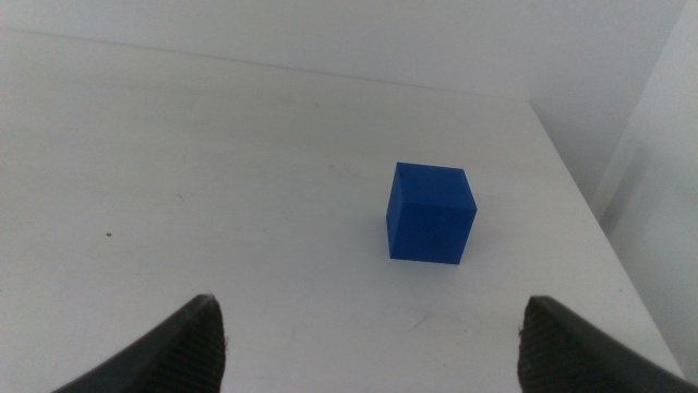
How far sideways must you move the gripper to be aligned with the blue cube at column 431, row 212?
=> Probably 0.047 metres right.
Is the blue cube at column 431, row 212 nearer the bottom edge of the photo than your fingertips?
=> No.
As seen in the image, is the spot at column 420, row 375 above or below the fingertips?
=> The spot at column 420, row 375 appears below the fingertips in the image.
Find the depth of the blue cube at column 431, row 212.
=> The depth is 0.331 metres.
